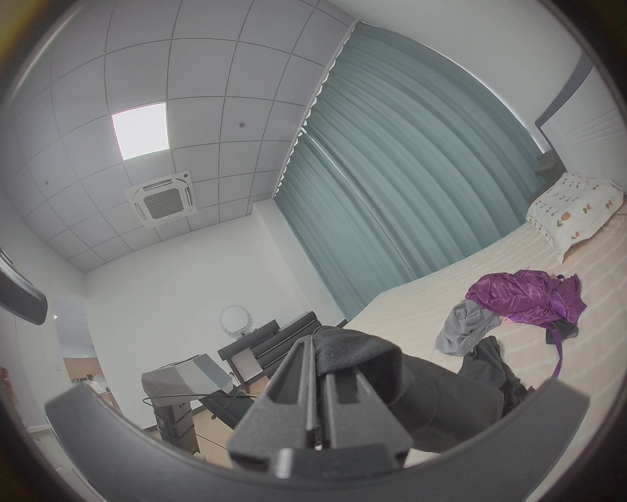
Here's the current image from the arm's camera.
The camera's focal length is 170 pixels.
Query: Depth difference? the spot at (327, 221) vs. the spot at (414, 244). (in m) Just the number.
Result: 0.89
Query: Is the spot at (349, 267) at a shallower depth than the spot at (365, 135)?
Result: No
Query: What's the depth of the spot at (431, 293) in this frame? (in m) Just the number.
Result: 0.94
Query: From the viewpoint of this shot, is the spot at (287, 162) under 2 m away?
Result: No
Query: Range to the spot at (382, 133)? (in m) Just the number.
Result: 1.43
